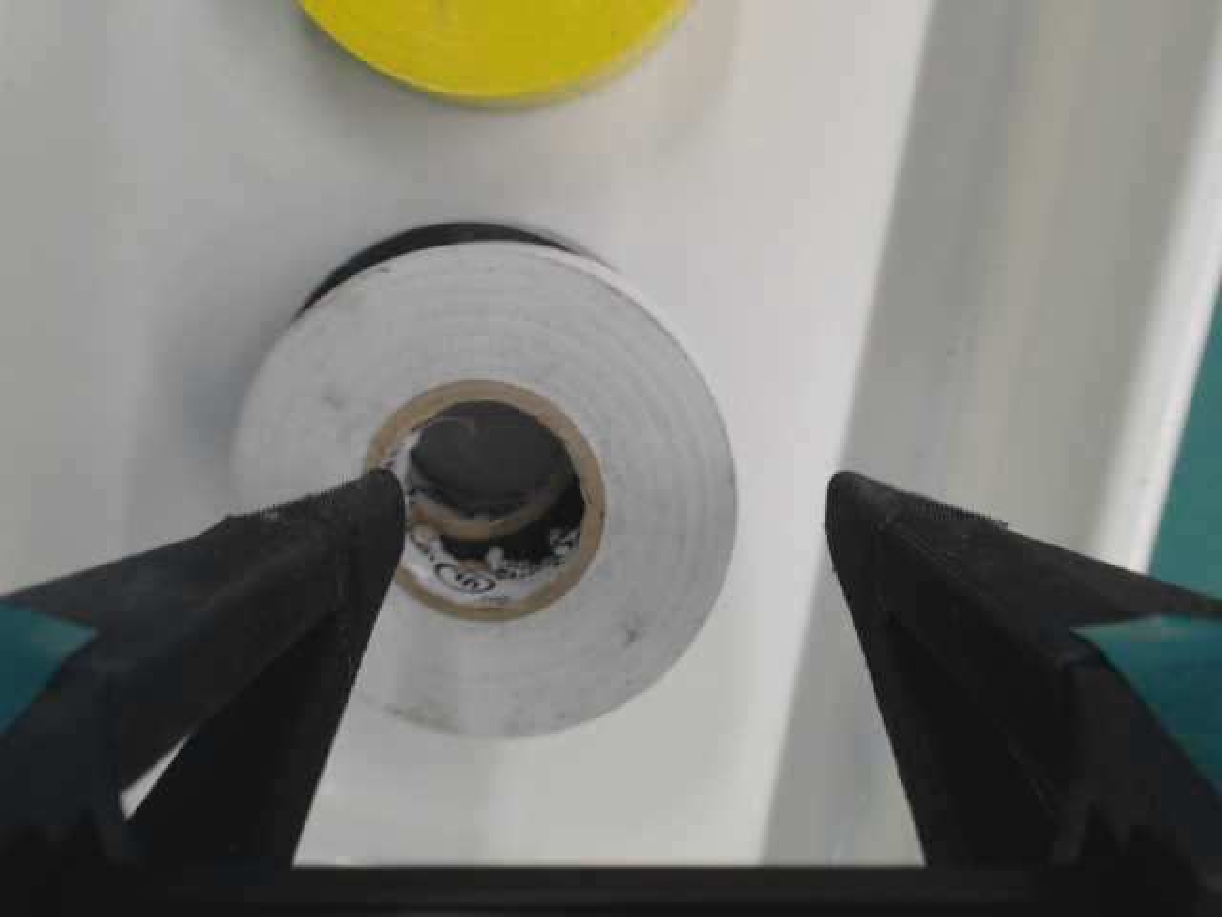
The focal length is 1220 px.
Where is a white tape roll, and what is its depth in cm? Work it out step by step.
Location: (548, 597)
Opposite edges: (370, 265), (626, 700)
Span in the image = sqrt((626 - 370)^2 + (700 - 265)^2) = 505 px
Real span: about 7.5 cm
Depth = focal length * real span / span in the image = 1220 * 7.5 / 505 = 18.1 cm
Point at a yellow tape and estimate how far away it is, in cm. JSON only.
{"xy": [461, 48], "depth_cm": 18.9}
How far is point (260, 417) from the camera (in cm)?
18.3
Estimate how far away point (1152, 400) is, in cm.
17.2
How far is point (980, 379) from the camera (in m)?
0.207
